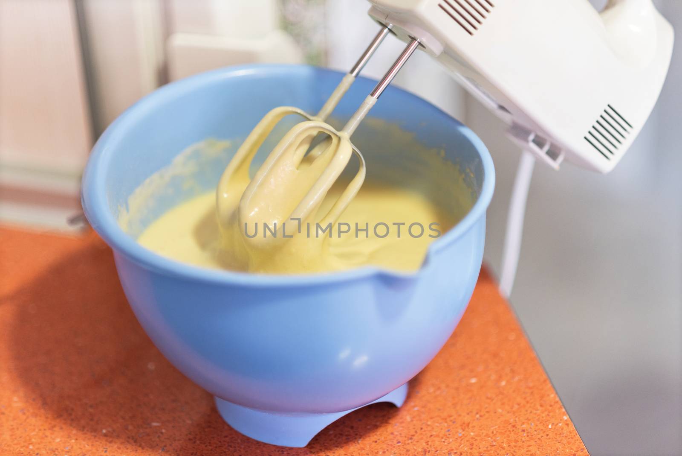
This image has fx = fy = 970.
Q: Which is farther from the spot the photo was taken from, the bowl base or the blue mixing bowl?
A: the bowl base
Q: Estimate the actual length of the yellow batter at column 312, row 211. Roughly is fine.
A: roughly 8 in
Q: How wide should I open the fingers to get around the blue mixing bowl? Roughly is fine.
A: roughly 8 in
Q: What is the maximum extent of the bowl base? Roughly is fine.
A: roughly 4 in
